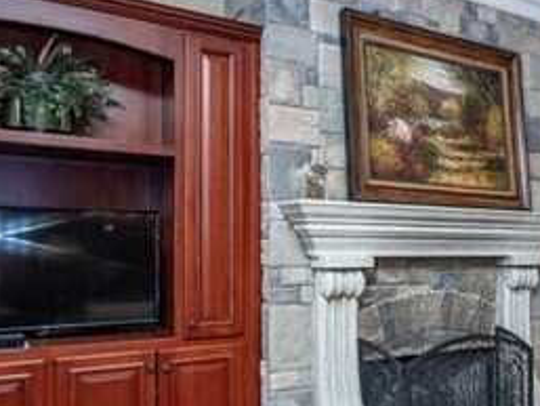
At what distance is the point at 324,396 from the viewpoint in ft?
10.4

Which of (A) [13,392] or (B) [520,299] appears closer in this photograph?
(A) [13,392]

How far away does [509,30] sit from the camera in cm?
385

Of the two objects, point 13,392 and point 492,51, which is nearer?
point 13,392

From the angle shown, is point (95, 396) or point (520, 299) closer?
point (95, 396)

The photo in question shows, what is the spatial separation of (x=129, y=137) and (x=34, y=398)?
139 cm

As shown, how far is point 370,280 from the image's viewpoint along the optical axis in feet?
11.3

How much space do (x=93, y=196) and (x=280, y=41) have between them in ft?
4.04

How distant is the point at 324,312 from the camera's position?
320 cm

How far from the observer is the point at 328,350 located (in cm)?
318

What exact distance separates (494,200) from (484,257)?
0.35 m

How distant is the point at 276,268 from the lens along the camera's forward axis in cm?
322

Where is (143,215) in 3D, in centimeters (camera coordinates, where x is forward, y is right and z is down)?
(333, -57, 7)

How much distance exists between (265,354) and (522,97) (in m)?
2.22

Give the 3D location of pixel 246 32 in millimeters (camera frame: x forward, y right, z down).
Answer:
(3319, -79, -831)

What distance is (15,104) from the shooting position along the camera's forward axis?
314cm

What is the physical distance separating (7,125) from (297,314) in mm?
1534

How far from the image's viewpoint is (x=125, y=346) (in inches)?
121

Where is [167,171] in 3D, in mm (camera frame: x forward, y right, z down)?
(3472, -482, -149)

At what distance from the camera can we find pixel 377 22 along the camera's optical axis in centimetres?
342

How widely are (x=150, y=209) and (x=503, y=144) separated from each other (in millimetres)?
2055
